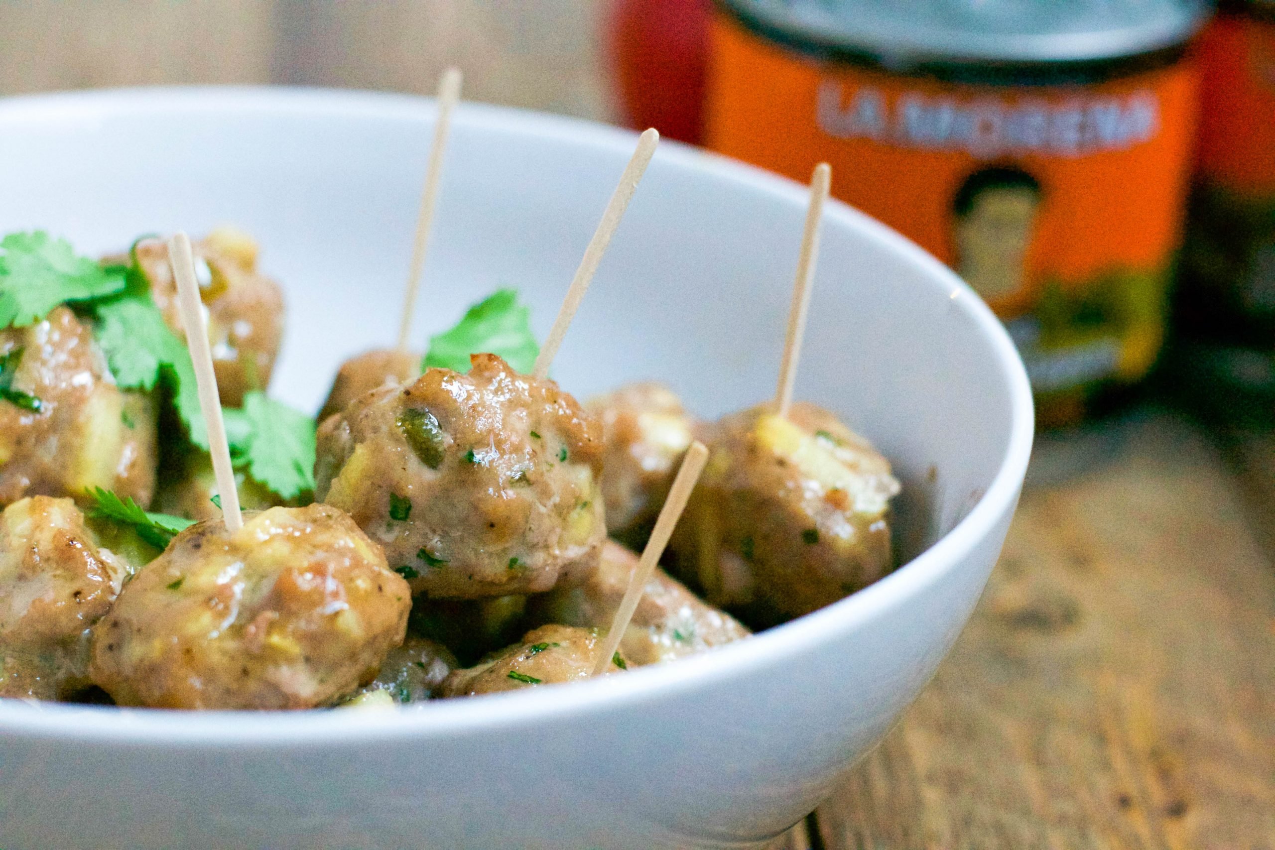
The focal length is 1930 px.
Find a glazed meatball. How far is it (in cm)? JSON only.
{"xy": [253, 617], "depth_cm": 22.1}
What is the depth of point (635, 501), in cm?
29.0
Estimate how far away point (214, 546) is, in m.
0.227
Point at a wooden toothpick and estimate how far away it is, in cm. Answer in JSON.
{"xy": [204, 376], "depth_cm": 22.7}
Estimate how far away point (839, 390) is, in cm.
31.5
